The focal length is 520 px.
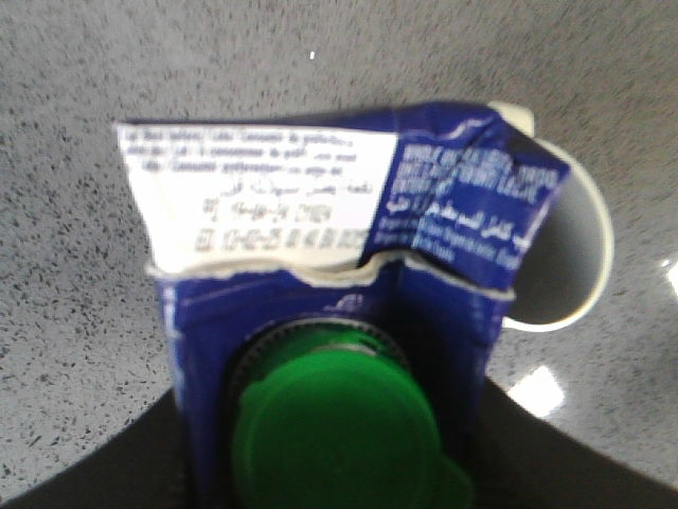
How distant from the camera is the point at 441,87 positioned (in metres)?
0.347

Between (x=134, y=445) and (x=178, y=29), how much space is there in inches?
10.99

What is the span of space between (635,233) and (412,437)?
35.2 cm

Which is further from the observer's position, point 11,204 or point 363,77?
point 363,77

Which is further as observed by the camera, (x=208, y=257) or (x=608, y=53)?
(x=608, y=53)

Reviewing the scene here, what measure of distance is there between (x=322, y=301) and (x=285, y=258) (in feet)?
0.035

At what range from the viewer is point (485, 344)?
0.080 m

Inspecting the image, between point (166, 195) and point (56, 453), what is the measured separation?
0.804 ft

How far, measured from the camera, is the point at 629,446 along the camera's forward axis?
0.341 meters

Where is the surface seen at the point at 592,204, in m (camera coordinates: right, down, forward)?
(0.119, -0.013, 0.245)

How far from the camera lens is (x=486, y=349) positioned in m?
0.080

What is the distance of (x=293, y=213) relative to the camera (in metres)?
0.074

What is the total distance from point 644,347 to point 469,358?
1.103 ft

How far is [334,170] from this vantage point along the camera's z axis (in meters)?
0.073

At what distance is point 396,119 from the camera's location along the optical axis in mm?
75

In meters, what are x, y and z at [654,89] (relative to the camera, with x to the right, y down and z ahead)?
(0.234, -0.105, 0.390)

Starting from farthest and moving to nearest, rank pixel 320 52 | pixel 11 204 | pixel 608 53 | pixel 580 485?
1. pixel 608 53
2. pixel 320 52
3. pixel 11 204
4. pixel 580 485

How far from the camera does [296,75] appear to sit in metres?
0.319

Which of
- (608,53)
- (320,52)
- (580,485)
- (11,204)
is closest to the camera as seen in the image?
(580,485)

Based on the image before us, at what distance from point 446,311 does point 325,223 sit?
24 mm

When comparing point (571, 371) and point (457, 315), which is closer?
point (457, 315)

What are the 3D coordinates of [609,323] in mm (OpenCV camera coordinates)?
(181, 62, 351)

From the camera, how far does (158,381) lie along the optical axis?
27.0 cm
